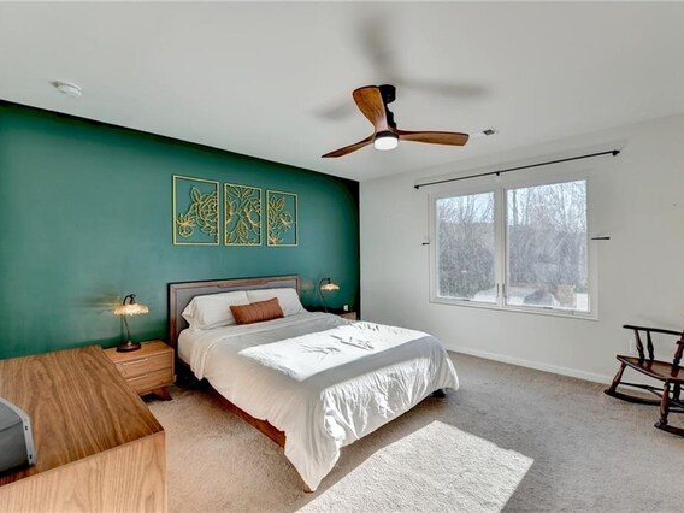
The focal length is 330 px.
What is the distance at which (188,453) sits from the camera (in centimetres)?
232

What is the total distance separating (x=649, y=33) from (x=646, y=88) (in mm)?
831

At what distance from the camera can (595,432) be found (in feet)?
7.95

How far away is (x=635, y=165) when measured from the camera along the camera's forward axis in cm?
311

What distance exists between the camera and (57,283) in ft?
9.81

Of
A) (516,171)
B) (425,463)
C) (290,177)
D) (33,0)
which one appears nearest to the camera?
(33,0)

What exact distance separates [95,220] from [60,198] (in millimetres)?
306

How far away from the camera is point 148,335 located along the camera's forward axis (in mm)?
3484

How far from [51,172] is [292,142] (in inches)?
84.8

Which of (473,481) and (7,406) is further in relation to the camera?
(473,481)

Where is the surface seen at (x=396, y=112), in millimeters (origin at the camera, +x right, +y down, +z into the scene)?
(476, -1239, 2850)

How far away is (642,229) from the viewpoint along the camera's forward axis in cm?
308

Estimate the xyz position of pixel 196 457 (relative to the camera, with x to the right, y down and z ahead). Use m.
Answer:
(-0.97, 1.35, 2.28)

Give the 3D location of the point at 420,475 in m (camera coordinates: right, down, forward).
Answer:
(0.49, 1.35, 2.05)

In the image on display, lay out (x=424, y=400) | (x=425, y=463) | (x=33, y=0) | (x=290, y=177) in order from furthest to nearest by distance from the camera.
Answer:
1. (x=290, y=177)
2. (x=424, y=400)
3. (x=425, y=463)
4. (x=33, y=0)

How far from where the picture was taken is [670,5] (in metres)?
1.62

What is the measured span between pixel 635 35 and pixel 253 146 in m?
3.32

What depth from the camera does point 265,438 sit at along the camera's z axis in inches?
97.9

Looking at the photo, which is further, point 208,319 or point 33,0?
point 208,319

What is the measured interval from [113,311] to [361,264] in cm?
350

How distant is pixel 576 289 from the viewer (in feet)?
11.4

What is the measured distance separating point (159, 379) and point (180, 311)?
2.53ft

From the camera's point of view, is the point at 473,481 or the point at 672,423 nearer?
the point at 473,481
